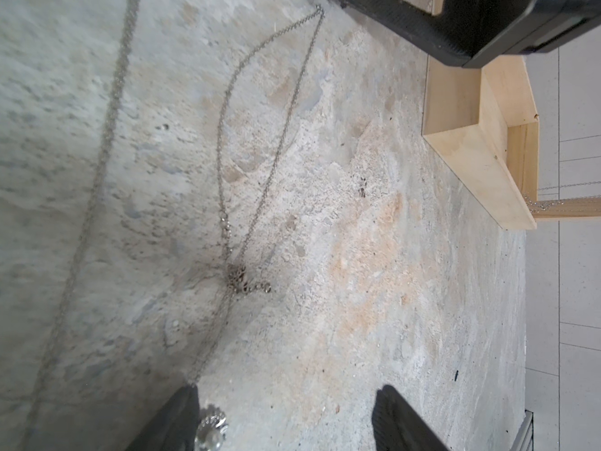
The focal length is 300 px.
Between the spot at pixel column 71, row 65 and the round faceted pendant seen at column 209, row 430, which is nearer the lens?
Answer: The spot at pixel column 71, row 65 sits closer.
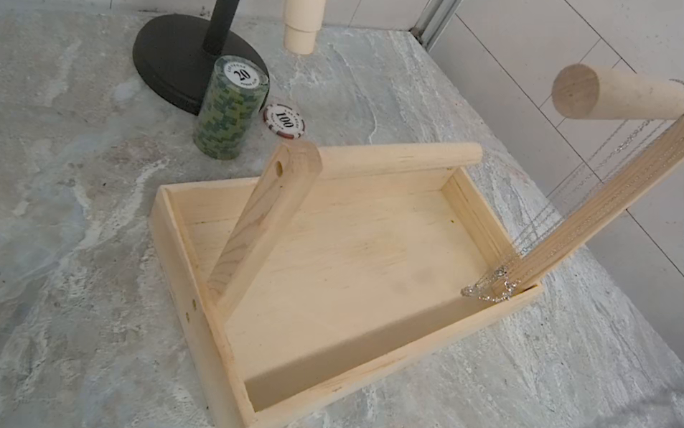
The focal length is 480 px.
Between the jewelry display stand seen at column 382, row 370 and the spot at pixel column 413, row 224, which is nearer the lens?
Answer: The jewelry display stand seen at column 382, row 370 sits closer.
